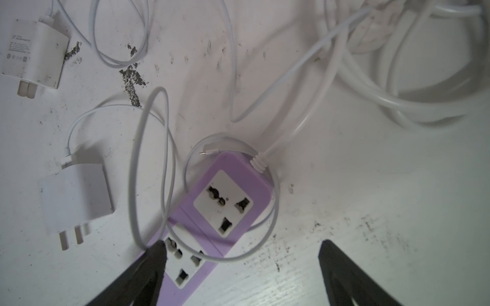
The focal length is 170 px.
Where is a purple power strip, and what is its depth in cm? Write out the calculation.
Position in the image: (230, 162)
Edge pixels: (195, 239), (252, 168)
Size in pixels = sqrt((252 - 195)^2 + (239 - 168)^2) = 91 px
Real size: about 6.5 cm
Distance = focal length * real size / size in pixels = 170 * 6.5 / 91 = 12.1 cm
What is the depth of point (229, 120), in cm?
16.2
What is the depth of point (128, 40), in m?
0.19
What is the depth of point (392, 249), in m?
0.13
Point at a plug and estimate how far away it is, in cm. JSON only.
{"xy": [74, 191], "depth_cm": 15.4}
